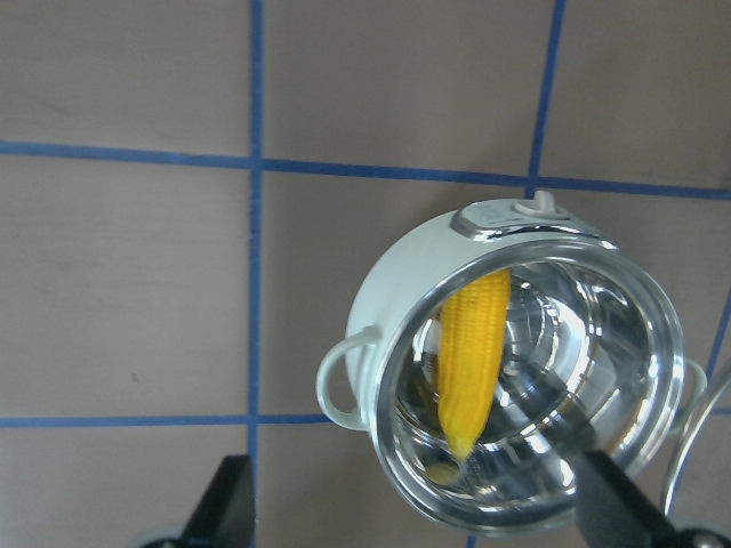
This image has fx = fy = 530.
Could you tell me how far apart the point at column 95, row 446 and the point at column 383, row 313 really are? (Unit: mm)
313

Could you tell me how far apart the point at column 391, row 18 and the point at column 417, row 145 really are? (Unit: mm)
100

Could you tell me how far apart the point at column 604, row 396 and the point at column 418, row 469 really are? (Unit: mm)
175

